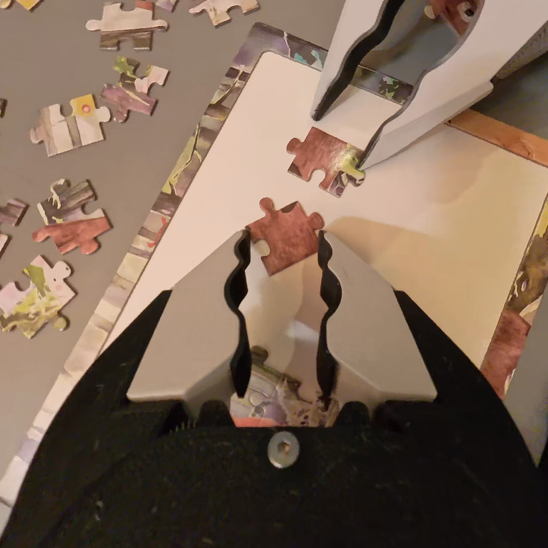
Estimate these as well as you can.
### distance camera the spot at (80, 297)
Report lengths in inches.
6.2 in

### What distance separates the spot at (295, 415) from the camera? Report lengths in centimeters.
14.5 cm

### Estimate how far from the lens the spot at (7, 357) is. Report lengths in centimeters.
15.8 cm

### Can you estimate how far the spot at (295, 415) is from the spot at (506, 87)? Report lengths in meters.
0.225 m

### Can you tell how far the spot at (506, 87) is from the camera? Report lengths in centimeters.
15.0 cm

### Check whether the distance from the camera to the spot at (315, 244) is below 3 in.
nope

